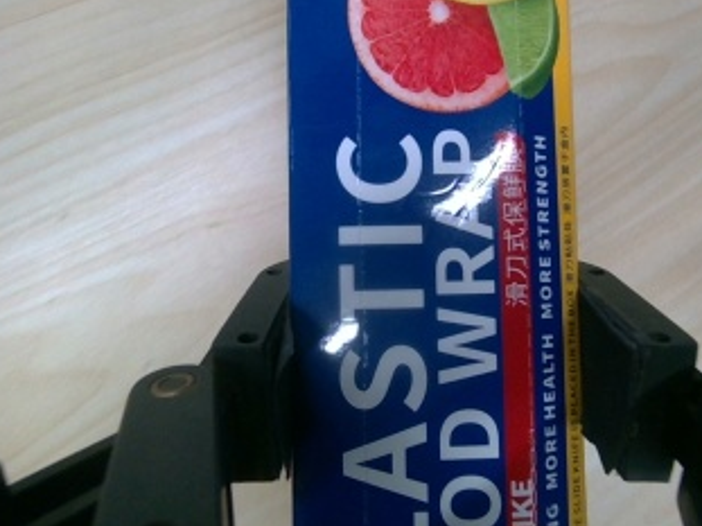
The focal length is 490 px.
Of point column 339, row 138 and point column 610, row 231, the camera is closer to point column 339, row 138.
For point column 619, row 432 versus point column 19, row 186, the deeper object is point column 19, row 186.
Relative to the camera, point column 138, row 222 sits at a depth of 16 centimeters.
